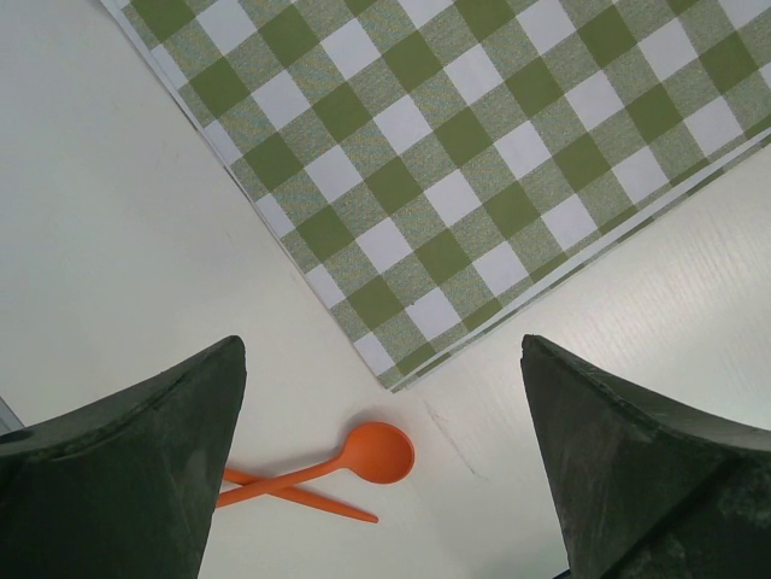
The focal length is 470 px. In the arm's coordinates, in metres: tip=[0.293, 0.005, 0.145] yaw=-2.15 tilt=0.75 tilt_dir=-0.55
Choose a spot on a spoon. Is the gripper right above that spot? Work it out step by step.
Spoon: pixel (362, 455)
Going straight down, the gripper lands at: (392, 293)
Offset right in the picture ≈ -0.020 m
Offset up in the picture ≈ -0.101 m
Picture right, in the arm's axes = (cos(yaw), sin(yaw)) = (cos(-2.15), sin(-2.15)) = (-0.547, -0.837)
Picture up, in the arm's axes = (-sin(yaw), cos(yaw)) = (0.837, -0.547)
Move = offset right * picture right + offset up * picture up = -0.020 * (-0.547, -0.837) + (-0.101) * (0.837, -0.547) = (-0.074, 0.072) m
New position = tip + move = (0.293, 0.005) + (-0.074, 0.072) = (0.219, 0.077) m
Distance to move = sqrt((-0.074)^2 + 0.072^2) = 0.103 m
Lined up (within 0.02 m)? 0.103 >= 0.02, so no
